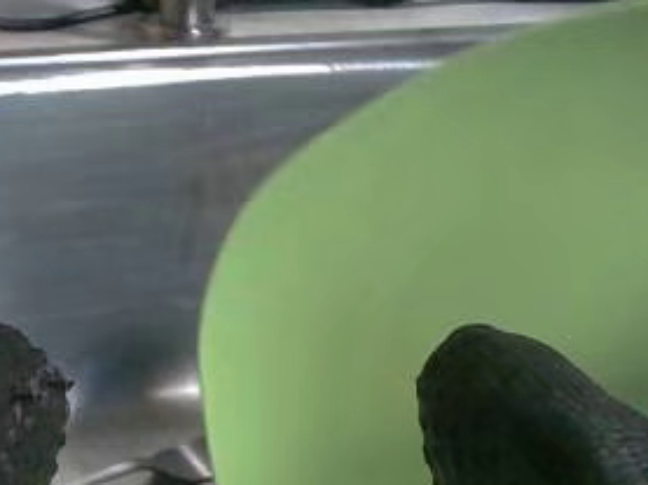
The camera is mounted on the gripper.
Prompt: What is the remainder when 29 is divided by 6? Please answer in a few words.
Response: The remainder is five.

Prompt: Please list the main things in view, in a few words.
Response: Green rounded item, metal sink, dark gripper tips

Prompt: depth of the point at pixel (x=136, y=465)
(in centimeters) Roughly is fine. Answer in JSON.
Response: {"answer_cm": 44}

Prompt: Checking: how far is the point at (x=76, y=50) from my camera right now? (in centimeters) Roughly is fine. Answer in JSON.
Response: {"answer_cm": 43}

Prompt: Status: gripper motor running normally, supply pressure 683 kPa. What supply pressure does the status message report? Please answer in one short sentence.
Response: The reported supply pressure is 683 kPa.

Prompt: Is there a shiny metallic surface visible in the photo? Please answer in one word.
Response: Yes

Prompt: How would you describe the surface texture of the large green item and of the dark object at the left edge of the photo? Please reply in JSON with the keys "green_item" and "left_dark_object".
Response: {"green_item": "smooth", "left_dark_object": "rough"}

